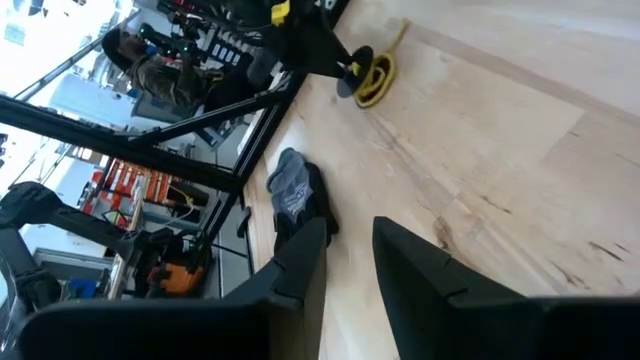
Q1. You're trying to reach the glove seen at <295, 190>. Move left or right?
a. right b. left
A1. b.

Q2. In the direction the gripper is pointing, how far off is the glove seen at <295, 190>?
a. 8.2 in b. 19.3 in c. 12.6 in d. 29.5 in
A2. c.

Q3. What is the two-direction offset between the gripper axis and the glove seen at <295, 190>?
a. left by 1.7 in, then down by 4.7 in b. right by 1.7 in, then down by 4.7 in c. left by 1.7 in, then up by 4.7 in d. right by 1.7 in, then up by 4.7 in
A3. a.

